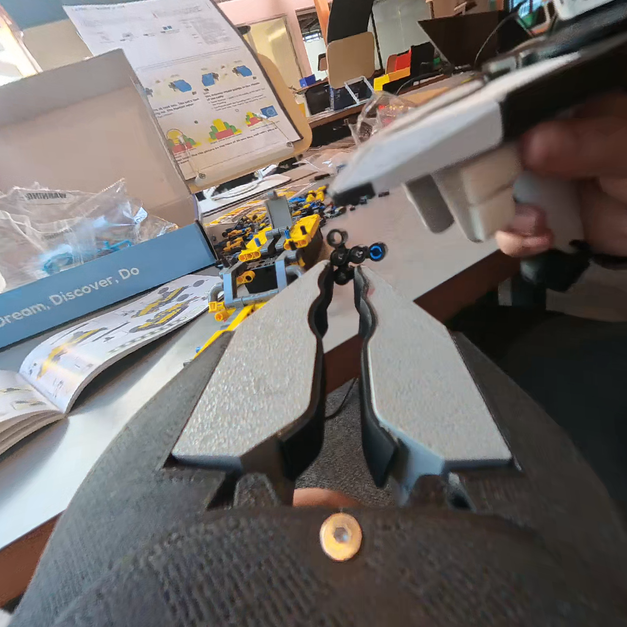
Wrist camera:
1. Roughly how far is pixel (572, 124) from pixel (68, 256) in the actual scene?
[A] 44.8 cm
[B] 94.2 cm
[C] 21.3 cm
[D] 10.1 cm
[A]
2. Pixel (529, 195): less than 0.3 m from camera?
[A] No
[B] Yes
[B]
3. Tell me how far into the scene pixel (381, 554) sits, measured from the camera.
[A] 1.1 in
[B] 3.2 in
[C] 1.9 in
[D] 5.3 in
[C]
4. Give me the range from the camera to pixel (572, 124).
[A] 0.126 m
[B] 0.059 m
[A]
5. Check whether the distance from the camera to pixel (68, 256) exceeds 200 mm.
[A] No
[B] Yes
[B]
